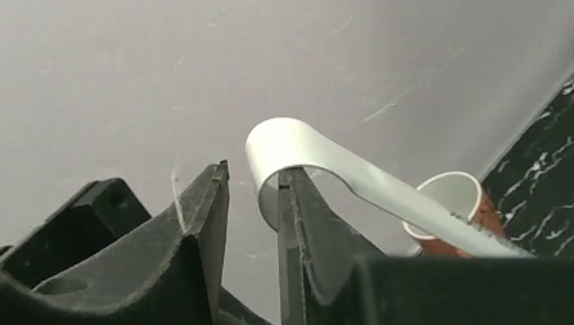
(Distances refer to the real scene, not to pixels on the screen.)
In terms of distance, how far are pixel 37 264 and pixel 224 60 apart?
0.401 meters

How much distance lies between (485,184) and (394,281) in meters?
0.698

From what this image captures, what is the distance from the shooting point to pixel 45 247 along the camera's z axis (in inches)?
8.57

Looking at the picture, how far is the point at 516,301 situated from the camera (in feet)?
0.110

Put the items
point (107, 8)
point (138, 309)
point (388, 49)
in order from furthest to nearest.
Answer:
point (388, 49) > point (107, 8) > point (138, 309)

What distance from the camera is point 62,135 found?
54.0 cm

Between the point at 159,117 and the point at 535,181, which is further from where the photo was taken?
the point at 535,181

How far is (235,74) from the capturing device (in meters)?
0.596

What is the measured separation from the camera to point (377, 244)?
0.725 metres

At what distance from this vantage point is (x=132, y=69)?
551 millimetres

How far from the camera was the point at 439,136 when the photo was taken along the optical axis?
0.729 m

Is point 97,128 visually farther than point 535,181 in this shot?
No

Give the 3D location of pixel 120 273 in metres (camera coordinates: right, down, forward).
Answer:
(-0.022, 0.015, 0.080)

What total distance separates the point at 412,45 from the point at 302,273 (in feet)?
2.080

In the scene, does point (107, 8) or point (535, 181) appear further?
point (535, 181)

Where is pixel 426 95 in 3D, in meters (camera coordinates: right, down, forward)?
(0.169, -0.083, 0.705)

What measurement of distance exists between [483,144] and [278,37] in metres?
0.317

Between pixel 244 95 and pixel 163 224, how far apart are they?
20.10 inches

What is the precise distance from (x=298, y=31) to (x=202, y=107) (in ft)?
0.427

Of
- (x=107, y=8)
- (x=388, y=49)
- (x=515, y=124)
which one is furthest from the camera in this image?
(x=515, y=124)

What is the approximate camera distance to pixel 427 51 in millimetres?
691

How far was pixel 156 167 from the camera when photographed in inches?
23.07

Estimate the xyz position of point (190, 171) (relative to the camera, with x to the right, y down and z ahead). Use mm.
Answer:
(-99, 8, 602)
